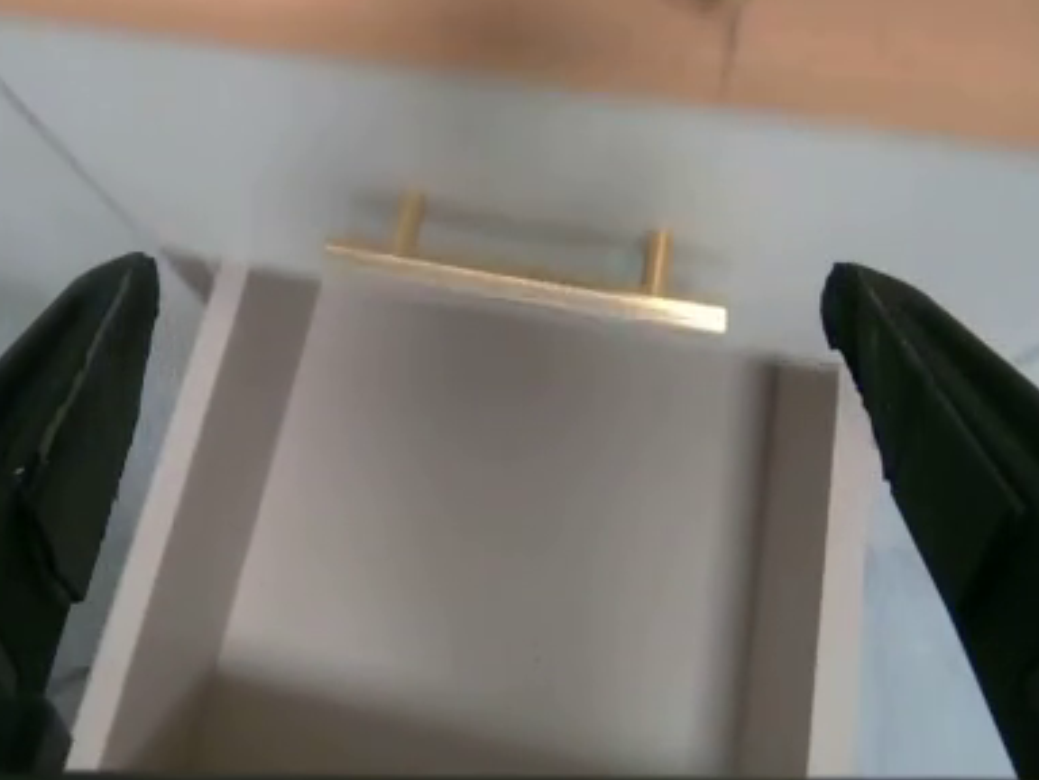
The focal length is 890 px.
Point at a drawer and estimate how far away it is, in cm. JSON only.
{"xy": [493, 564], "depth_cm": 54.7}
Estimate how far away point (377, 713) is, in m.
0.529
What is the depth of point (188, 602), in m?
0.480
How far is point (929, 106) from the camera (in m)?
0.206
